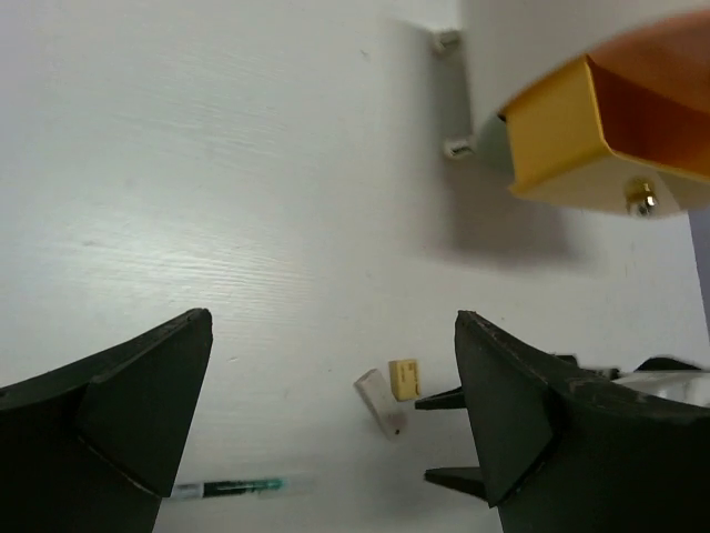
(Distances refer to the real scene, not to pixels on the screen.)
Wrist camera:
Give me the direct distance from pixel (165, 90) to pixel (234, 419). Estimated: 251 mm.
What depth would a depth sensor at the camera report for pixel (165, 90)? 331 mm from the camera.
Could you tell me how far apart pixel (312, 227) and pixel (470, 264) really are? I'd say 174 mm.
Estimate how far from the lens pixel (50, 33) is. I'd say 301 mm.
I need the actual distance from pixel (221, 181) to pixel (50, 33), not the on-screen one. Straight line: 150 mm.
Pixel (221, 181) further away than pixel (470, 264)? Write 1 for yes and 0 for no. 0
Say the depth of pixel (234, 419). The camera is 307 mm from pixel (234, 419).
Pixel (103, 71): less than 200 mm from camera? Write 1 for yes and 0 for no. 0
